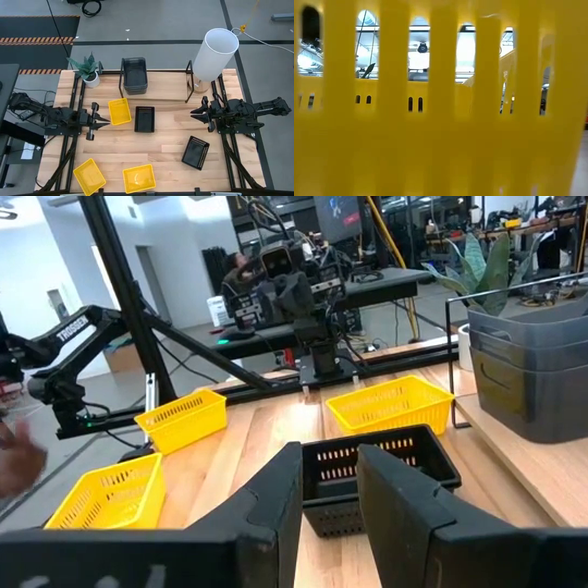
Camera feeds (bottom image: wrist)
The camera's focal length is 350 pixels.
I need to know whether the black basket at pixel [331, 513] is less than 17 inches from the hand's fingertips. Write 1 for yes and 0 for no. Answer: 1
